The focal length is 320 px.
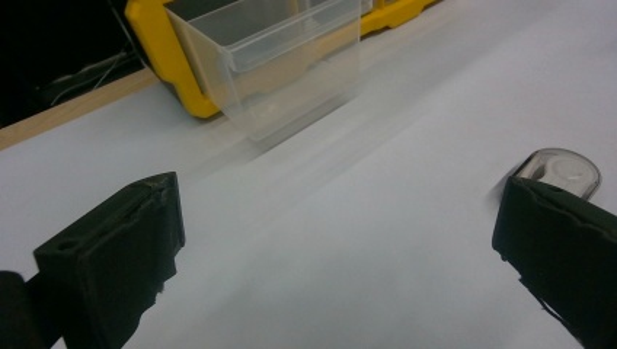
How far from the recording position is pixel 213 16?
23.4cm

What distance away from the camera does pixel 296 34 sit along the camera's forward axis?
0.200 meters

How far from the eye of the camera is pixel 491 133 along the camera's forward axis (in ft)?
0.827

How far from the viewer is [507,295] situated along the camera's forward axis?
0.170m

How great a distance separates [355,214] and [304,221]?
35 millimetres

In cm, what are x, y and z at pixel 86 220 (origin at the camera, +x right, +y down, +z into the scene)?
(-4.6, 1.0, 6.5)

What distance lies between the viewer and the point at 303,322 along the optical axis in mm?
174

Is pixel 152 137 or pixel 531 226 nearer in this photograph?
pixel 531 226

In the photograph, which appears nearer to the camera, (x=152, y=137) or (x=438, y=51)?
(x=152, y=137)

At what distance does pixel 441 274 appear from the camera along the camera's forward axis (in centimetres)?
18.2

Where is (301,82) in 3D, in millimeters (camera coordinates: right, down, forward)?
(-4, -70, 241)

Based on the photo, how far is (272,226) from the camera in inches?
8.60

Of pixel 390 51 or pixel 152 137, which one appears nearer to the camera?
pixel 152 137

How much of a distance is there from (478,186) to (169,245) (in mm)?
208

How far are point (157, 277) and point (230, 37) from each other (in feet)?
0.739

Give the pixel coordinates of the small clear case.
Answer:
(565, 169)

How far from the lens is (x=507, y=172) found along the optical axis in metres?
0.224

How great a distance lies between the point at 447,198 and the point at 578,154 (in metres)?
0.088
